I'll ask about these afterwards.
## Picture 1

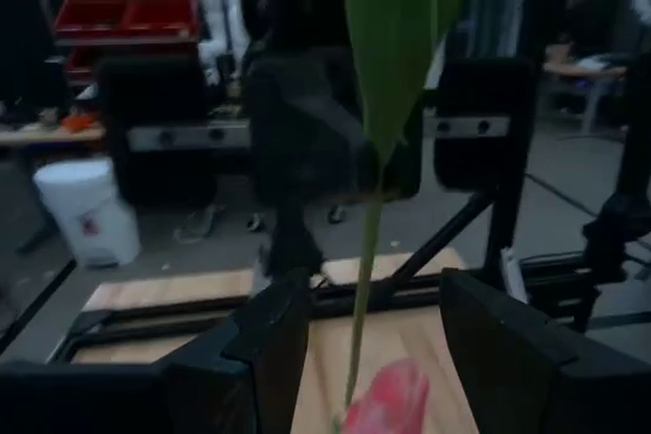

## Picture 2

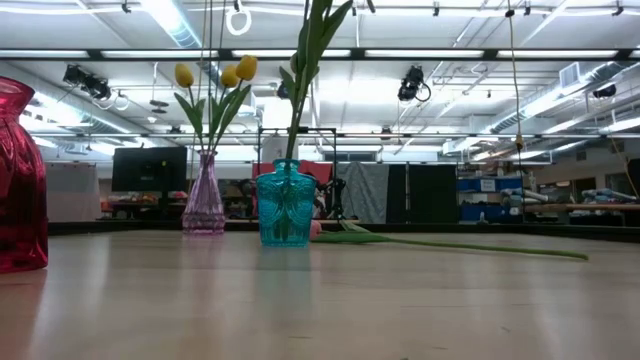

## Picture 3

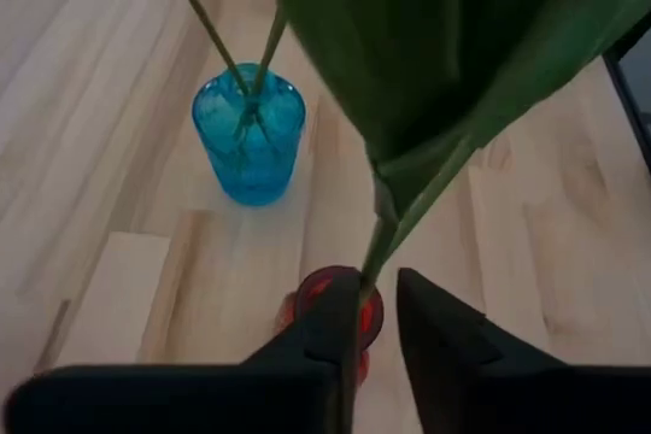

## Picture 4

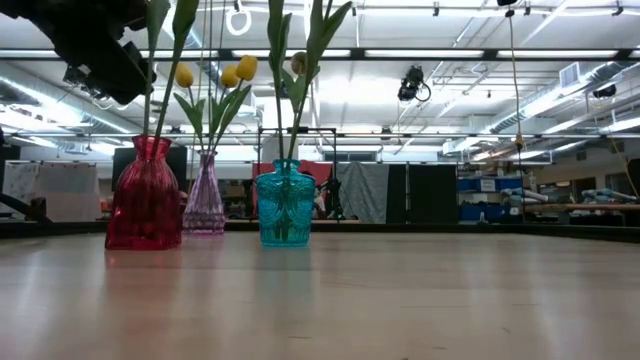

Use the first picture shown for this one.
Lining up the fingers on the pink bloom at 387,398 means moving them 8 millimetres right and 73 millimetres down.
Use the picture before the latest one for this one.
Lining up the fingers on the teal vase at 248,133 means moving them 70 millimetres left and 24 millimetres up.
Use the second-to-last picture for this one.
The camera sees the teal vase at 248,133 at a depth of 243 millimetres.
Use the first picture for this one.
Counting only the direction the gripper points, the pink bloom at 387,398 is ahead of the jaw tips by 34 millimetres.
